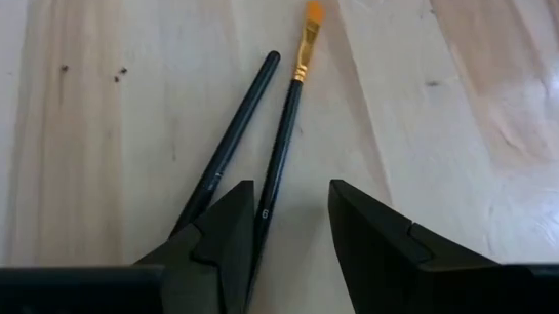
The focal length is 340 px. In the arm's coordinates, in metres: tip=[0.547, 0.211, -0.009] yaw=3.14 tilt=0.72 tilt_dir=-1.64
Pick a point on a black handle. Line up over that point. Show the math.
Black handle: pixel (209, 188)
Spot straight below the gripper: (297, 202)
Error right in the picture ≈ -0.029 m
Error up in the picture ≈ 0.004 m
Picture right, in the arm's axes = (cos(yaw), sin(yaw)) = (cos(3.14), sin(3.14)) = (-1.000, 0.002)
Picture up, in the arm's axes = (-sin(yaw), cos(yaw)) = (-0.002, -1.000)
Move = error right * picture right + error up * picture up = -0.029 * (-1.000, 0.002) + 0.004 * (-0.002, -1.000) = (0.029, -0.004) m
New position = tip + move = (0.547, 0.211) + (0.029, -0.004) = (0.576, 0.207) m
Length of the move = sqrt(0.029^2 + (-0.004)^2) = 0.029 m
Lined up to begin with (within 0.02 m)? 0.029 >= 0.02, so no
